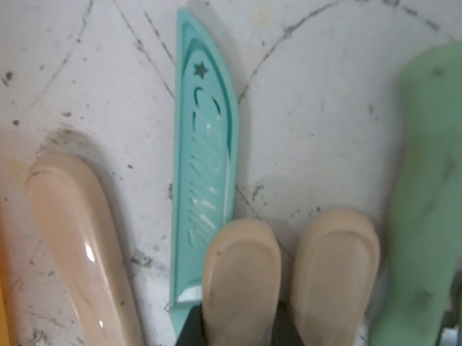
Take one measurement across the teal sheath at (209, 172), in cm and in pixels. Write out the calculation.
Physical span ≈ 1.9 cm
Edge pixels: (173, 171), (236, 173)
Span in the image = √((236 − 173)² + (173 − 171)²) = 63 px
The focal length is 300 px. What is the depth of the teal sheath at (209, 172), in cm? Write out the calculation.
Distance = focal length × physical span ÷ span in the image = 300 × 1.9 ÷ 63 = 9.0 cm
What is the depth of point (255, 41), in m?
0.084
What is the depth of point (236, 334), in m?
0.085
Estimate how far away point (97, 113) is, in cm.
9.5
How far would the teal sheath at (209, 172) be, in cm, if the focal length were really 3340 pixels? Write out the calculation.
Distance = focal length × physical span ÷ span in the image = 3340 × 1.9 ÷ 63 = 100.7 cm
